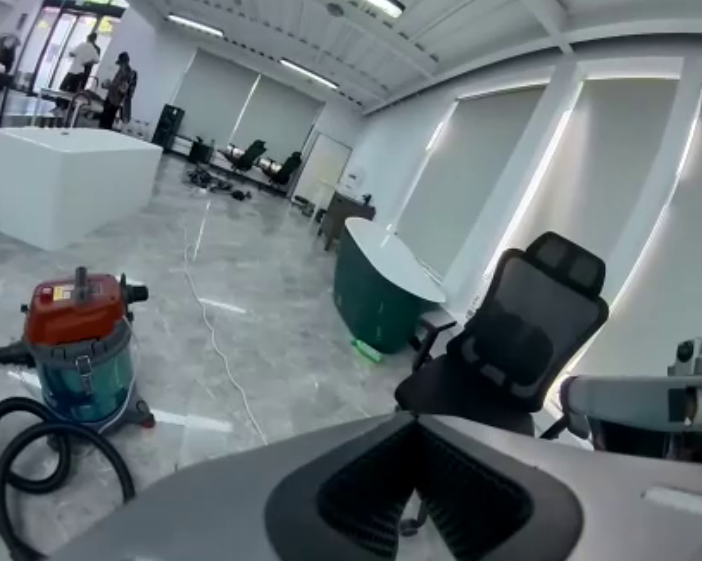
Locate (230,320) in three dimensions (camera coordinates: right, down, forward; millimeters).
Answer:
(-684, 217, 1446)

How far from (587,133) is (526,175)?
1.807ft

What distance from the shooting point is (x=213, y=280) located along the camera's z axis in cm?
174.2

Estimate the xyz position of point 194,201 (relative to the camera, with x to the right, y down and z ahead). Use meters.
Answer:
(-2.008, -0.992, 3.125)

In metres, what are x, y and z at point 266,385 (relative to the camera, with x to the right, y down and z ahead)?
(-0.391, 0.465, 1.129)

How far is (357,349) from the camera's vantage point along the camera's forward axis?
1680 mm

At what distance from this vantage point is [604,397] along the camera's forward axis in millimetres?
89

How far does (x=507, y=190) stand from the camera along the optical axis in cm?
160.1

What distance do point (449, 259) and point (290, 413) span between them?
1.829m

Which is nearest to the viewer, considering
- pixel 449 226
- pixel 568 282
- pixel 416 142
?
pixel 568 282

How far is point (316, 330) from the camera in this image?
170.4 centimetres

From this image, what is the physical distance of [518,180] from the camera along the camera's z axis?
5.036 feet

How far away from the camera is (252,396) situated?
41.17 inches

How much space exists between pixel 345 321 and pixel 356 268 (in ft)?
1.353

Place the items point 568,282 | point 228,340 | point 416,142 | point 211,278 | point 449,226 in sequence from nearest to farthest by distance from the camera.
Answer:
point 568,282 < point 228,340 < point 211,278 < point 449,226 < point 416,142

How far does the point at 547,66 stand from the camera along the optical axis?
1443 mm

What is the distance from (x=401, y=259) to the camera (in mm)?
2085

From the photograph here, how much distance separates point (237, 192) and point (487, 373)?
4.476 metres

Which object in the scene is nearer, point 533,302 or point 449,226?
point 533,302

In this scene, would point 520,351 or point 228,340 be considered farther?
point 228,340

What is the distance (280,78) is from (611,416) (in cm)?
619.9

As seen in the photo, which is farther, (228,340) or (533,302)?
(228,340)

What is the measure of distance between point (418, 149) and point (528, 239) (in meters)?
2.224
